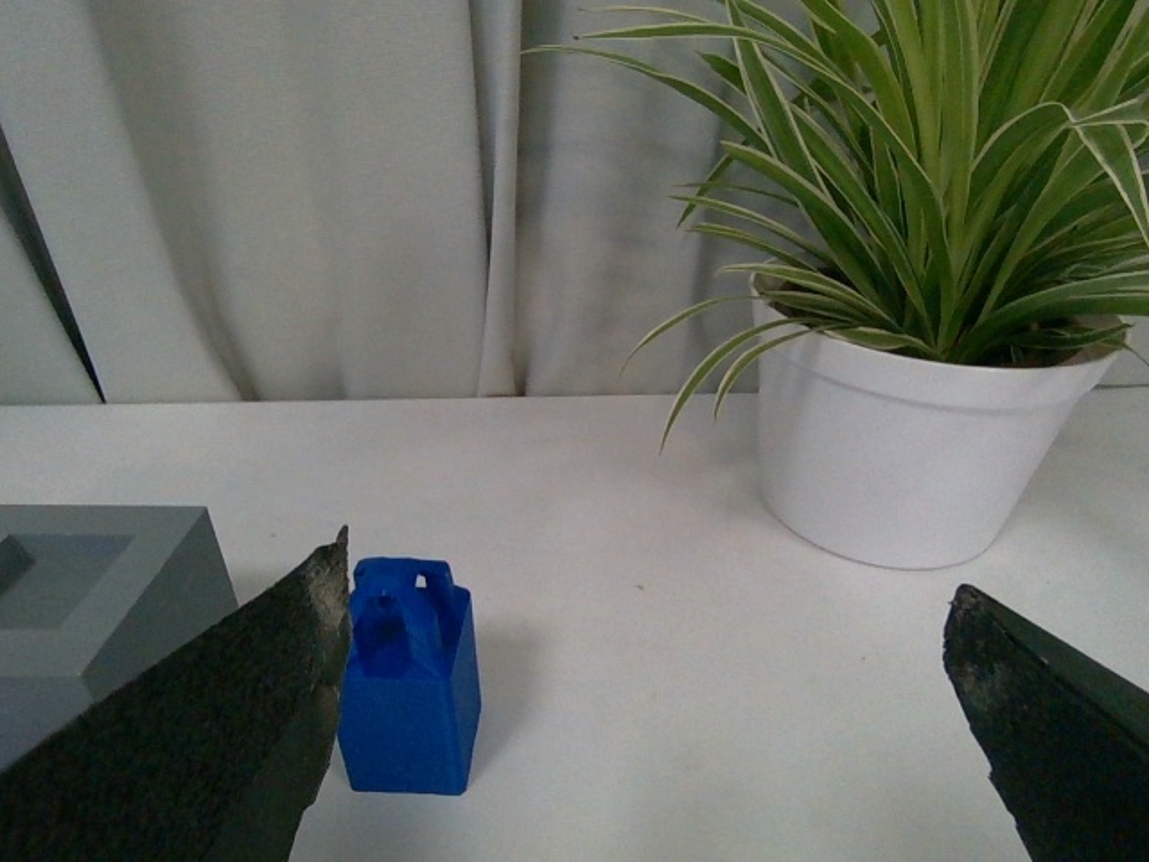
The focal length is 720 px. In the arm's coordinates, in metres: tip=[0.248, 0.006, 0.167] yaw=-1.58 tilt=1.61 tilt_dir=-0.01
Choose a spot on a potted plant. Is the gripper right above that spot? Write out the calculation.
Potted plant: at (900, 433)
Where the gripper would land: below the picture
Error right in the picture ≈ 0.147 m
Error up in the picture ≈ 0.227 m
Picture right, in the arm's axes = (cos(yaw), sin(yaw)) = (cos(-1.58), sin(-1.58)) = (-0.009, -1.000)
Picture up, in the arm's axes = (-sin(yaw), cos(yaw)) = (1.000, -0.009)
Move = error right × picture right + error up × picture up = 0.147 × (-0.009, -1.000) + 0.227 × (1.000, -0.009) = (0.226, -0.149) m
Goal = tip + move = (0.248, 0.006) + (0.226, -0.149) = (0.474, -0.143) m
Distance to move = √(0.226² + (-0.149)²) = 0.271 m
Lined up (within 0.02 m)? 0.271 ≥ 0.02, so no
